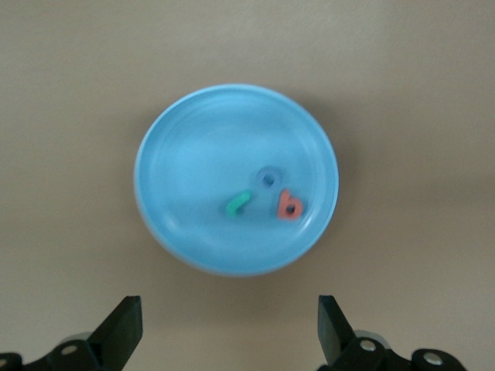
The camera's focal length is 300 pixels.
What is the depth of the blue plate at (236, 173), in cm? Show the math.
Real size ≈ 19.6 cm
Opposite edges: (134, 180), (337, 180)
Apparent size = 337 - 134 = 203 px
Distance = focal length × real size / apparent size = 300 × 19.6 / 203 = 29.0 cm
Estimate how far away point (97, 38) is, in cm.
26.9
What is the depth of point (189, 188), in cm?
31.2
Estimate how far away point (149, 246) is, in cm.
34.7
